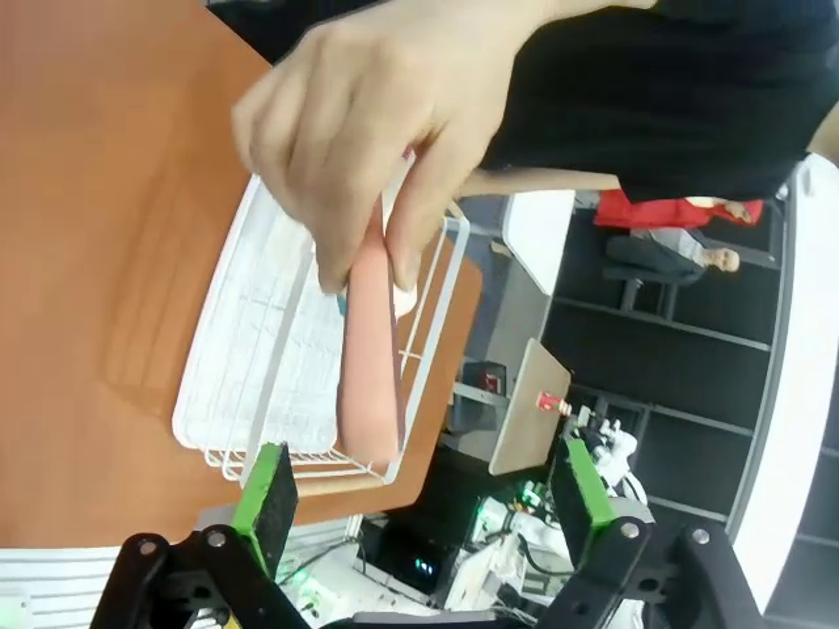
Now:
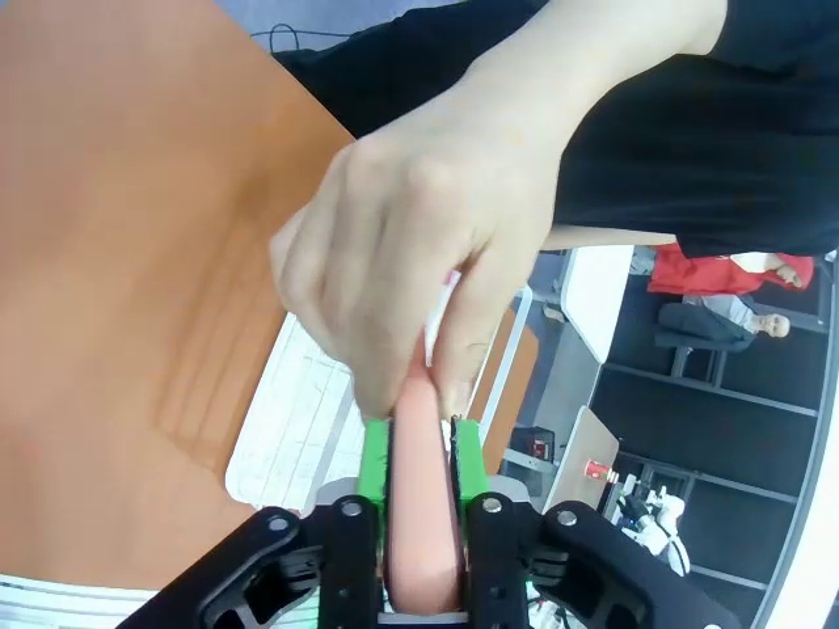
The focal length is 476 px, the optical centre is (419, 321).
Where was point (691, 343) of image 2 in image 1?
[640, 276]
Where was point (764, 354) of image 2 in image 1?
[716, 288]
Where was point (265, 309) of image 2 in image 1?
[198, 252]
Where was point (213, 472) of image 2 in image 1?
[159, 419]
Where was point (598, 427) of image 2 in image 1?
[548, 360]
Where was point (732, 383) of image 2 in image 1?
[684, 316]
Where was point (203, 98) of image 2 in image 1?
[129, 48]
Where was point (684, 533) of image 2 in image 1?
[640, 467]
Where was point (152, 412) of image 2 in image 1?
[94, 363]
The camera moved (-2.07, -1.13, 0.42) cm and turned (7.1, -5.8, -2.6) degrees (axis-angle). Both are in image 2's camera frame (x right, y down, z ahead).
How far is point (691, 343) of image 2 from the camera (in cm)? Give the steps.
Match in image 1: (640, 276)
Lens distortion: too large to triangulate
Depth ≈ 308.8 cm
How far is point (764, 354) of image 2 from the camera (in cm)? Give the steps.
Match in image 1: (716, 288)
Lens distortion: too large to triangulate
Depth ≈ 380.6 cm
